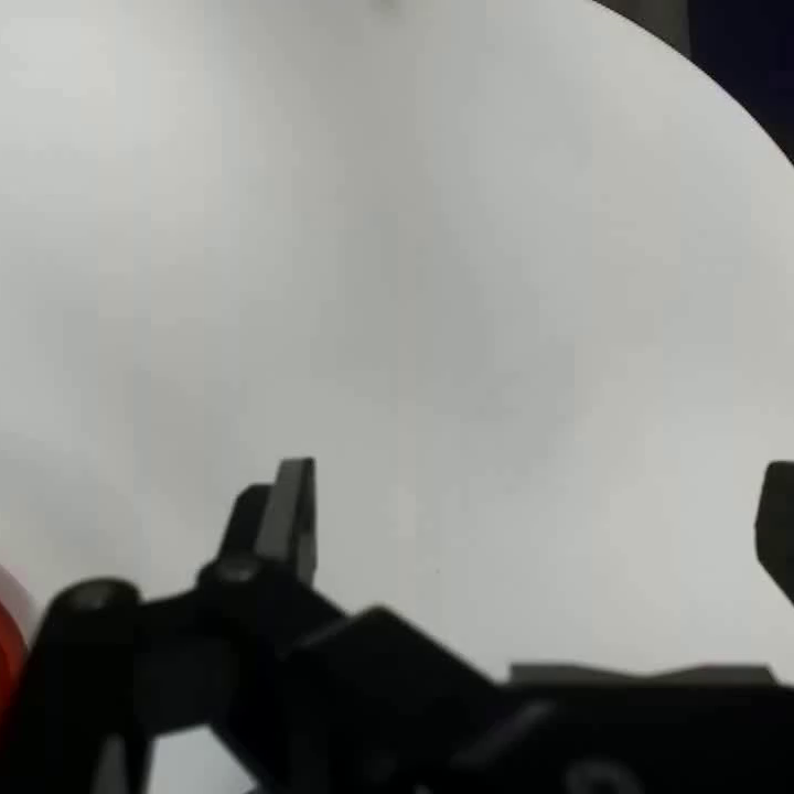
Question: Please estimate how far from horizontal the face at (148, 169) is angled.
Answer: 0 degrees

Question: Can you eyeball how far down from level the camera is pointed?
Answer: 69 degrees

